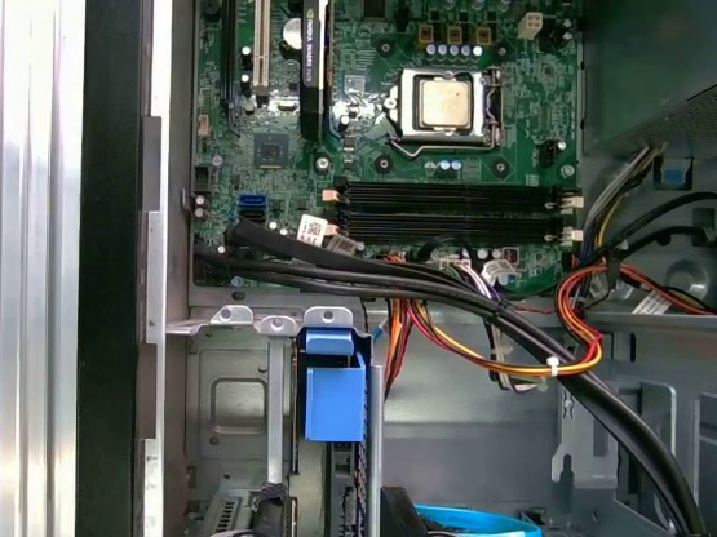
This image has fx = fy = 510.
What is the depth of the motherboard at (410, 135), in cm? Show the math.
True span ≈ 24.3 cm
Opposite edges: (196, 131), (577, 139)
Span in the image = √((577 − 196)² + (139 − 131)²) = 381 px
Distance from the camera = focal length × true span / span in the image = 510 × 24.3 / 381 = 32.5 cm
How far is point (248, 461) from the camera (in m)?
0.333
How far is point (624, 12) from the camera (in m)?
0.294
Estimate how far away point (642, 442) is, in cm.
22.2
